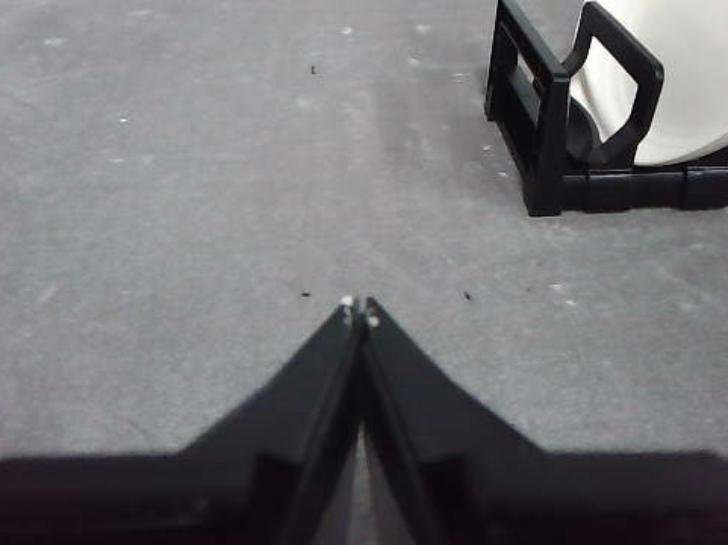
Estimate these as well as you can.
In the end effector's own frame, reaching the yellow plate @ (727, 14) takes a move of 19.4 cm right, 2.7 cm up and 25.9 cm forward.
